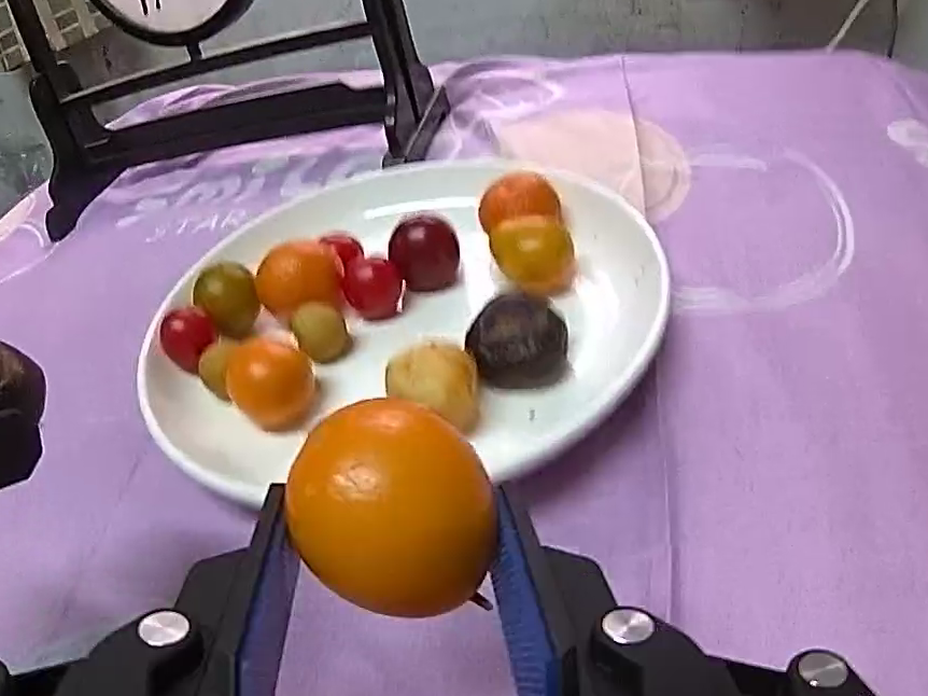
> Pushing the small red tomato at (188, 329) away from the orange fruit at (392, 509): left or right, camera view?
left
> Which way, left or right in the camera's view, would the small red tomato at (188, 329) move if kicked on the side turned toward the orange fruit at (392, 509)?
left
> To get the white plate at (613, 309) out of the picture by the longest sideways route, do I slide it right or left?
left
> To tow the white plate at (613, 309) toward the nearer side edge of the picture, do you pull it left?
no
